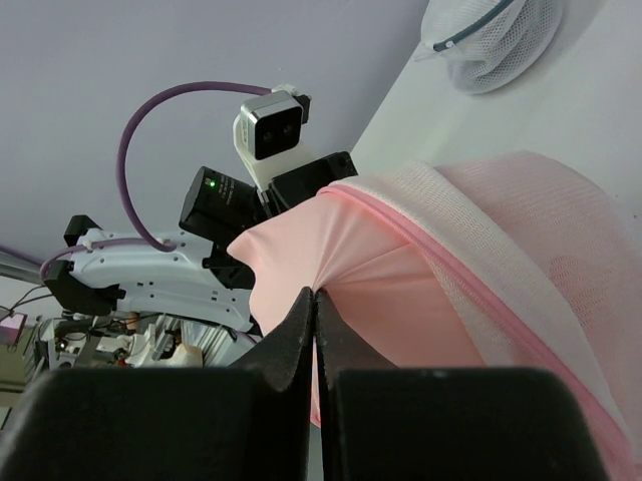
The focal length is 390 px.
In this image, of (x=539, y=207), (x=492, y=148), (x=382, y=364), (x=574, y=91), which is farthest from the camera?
(x=492, y=148)

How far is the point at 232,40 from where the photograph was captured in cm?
71.5

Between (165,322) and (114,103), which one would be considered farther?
(165,322)

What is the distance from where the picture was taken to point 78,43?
0.644 m

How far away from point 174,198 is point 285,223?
2.337 feet

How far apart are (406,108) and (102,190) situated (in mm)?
615

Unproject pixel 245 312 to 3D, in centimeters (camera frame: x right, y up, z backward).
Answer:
(-11.1, -10.6, -59.0)

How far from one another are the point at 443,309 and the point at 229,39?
716mm

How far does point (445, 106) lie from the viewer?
0.644m

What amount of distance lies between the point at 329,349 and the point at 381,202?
90 mm

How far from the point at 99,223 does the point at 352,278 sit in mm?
804

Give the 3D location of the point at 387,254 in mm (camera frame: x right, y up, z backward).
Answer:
(28, -5, -161)

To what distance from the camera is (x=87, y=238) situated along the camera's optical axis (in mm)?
478

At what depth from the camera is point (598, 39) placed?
0.463 meters

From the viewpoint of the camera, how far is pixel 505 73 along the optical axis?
0.530 metres

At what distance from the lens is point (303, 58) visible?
0.772 metres

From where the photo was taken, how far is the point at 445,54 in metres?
0.532

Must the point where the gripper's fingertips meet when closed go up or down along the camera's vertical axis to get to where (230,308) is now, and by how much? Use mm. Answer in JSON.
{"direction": "down", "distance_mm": 78}

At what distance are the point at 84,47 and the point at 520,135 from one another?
694 mm

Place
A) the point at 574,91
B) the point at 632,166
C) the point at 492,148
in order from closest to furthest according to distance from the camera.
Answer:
the point at 632,166 < the point at 574,91 < the point at 492,148

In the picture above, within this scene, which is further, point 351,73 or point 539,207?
point 351,73

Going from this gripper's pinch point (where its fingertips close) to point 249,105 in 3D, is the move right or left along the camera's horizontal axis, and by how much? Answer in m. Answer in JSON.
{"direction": "left", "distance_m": 0.050}

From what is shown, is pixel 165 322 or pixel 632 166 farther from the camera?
pixel 165 322

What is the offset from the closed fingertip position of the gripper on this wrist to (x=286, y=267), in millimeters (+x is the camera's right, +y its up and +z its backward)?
(-13, 9, -26)

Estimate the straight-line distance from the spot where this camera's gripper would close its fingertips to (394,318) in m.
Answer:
0.035

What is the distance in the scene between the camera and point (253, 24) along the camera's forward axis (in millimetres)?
713

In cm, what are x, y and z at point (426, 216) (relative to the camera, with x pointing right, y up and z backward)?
(4.3, 1.0, -15.8)
